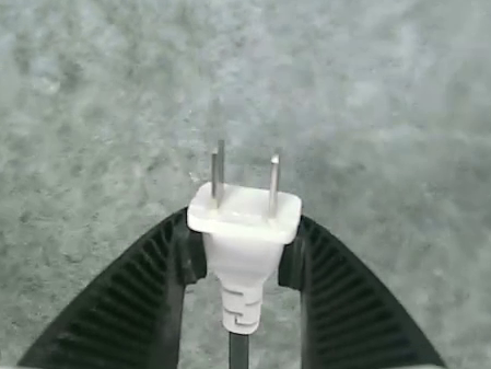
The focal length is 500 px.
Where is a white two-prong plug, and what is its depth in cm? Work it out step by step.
Pixel: (247, 223)
Endpoints: (187, 215), (281, 254)
Apparent size = √((281 - 187)² + (254 - 215)²) = 102 px
Actual size ≈ 2.5 cm
Distance = focal length · actual size / apparent size = 500 · 2.5 / 102 = 12.3 cm
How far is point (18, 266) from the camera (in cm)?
19.1
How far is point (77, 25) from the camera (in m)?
0.156
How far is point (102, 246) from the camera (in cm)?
19.0
